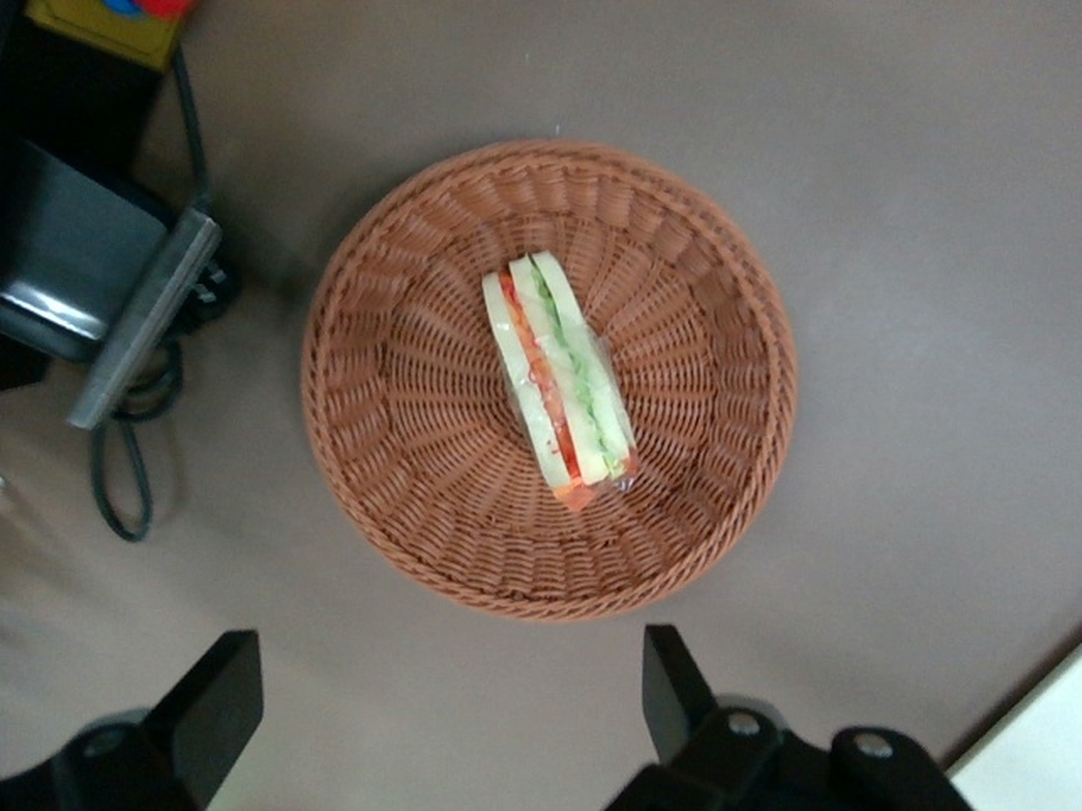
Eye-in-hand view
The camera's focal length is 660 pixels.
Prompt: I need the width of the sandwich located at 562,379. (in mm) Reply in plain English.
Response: For the sandwich located at 562,379, the width is 50 millimetres.

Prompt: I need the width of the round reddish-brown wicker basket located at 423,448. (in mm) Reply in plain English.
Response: For the round reddish-brown wicker basket located at 423,448, the width is 288 millimetres.

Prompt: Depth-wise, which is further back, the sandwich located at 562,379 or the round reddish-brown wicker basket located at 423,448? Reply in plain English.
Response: In terms of distance to the camera, between the sandwich located at 562,379 and the round reddish-brown wicker basket located at 423,448 the larger belongs to the round reddish-brown wicker basket.

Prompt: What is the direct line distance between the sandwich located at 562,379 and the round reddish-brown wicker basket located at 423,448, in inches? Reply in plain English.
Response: distance from the sandwich located at 562,379 to the round reddish-brown wicker basket located at 423,448 is roughly 5.7 inches

